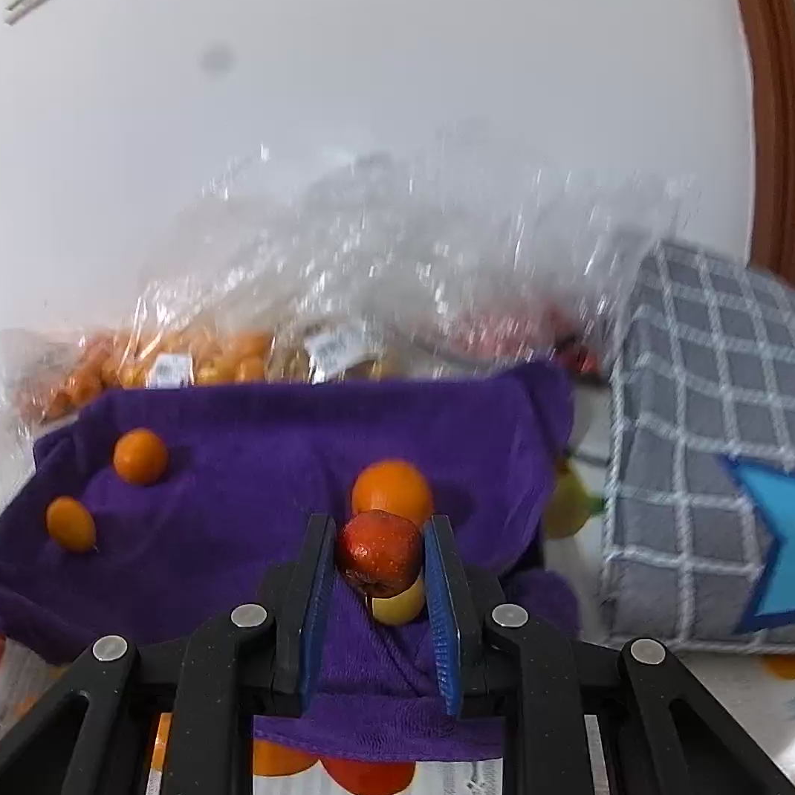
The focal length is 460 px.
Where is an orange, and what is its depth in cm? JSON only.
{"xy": [397, 488], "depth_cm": 21.1}
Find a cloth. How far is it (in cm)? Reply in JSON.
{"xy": [260, 458], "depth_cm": 30.0}
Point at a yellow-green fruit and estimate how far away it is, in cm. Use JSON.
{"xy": [400, 608], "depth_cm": 18.0}
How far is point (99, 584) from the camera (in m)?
0.219
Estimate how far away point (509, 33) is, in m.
0.305
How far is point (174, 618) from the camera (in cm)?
20.1
